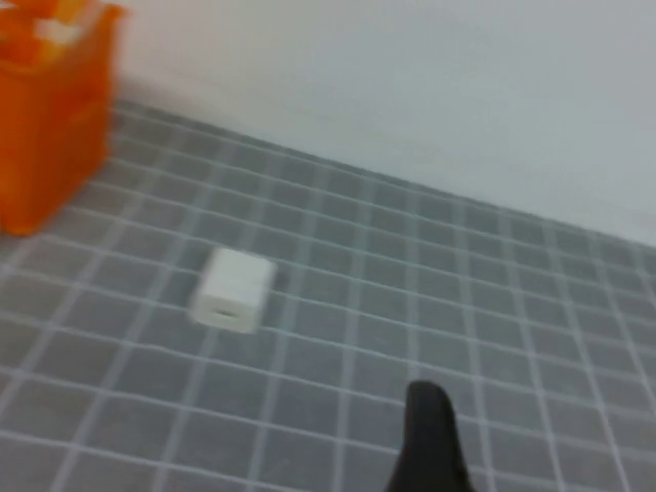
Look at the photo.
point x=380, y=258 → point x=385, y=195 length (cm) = 9.8
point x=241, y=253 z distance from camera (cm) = 44.4
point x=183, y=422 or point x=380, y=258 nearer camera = point x=183, y=422
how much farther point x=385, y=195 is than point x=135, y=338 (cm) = 19.7
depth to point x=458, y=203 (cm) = 61.9
